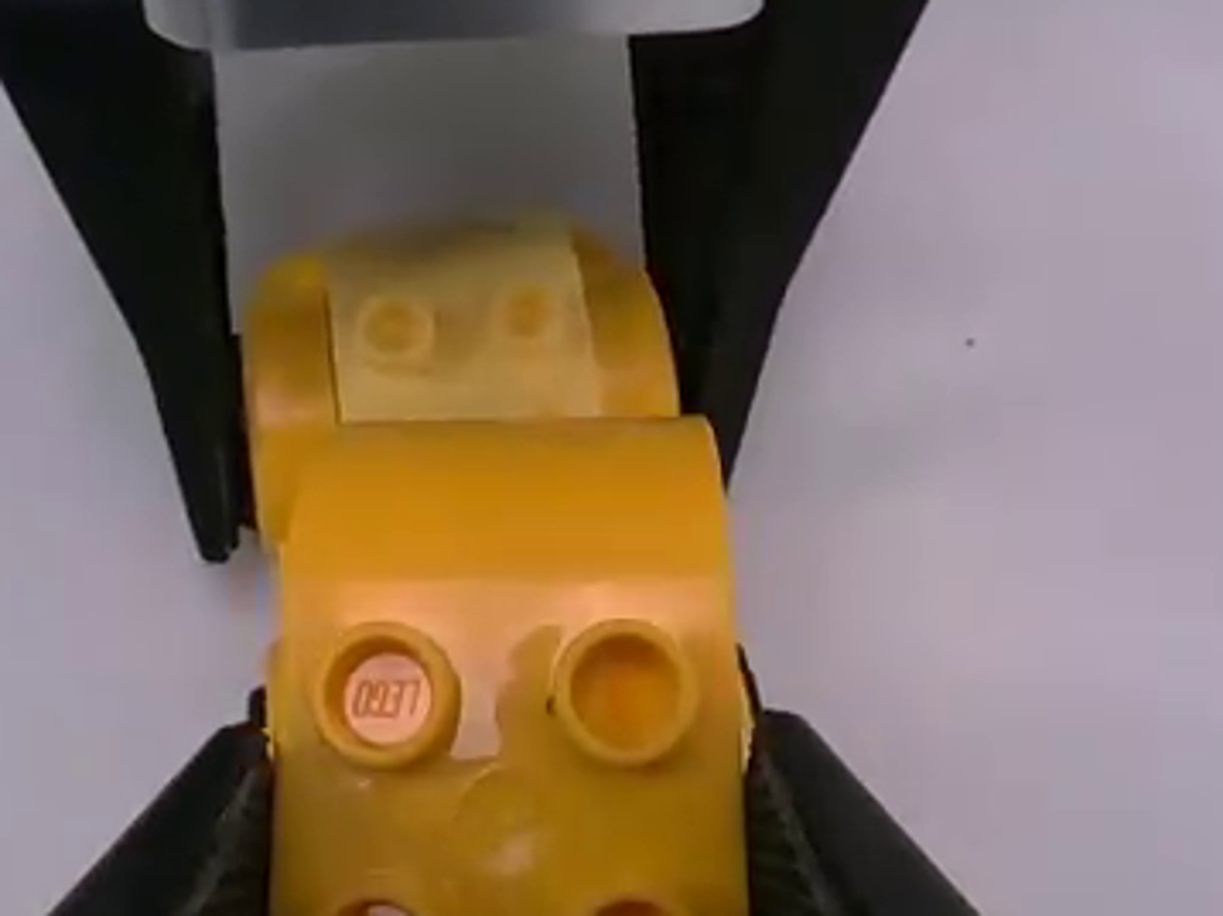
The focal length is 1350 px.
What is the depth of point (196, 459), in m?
0.163
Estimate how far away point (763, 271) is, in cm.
16.2
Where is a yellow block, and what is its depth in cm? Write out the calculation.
Location: (507, 709)
Edge pixels: (278, 765), (736, 765)
Apparent size = 736 - 278 = 458 px
Real size ≈ 3.0 cm
Distance from the camera = focal length × real size / apparent size = 1350 × 3.0 / 458 = 8.8 cm
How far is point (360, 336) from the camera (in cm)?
16.0
